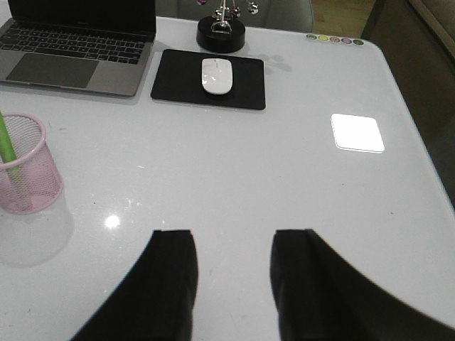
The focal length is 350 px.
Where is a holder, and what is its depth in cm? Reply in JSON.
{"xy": [25, 167], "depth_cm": 39.7}
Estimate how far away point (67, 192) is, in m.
0.48
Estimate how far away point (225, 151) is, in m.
0.56
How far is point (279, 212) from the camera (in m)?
0.49
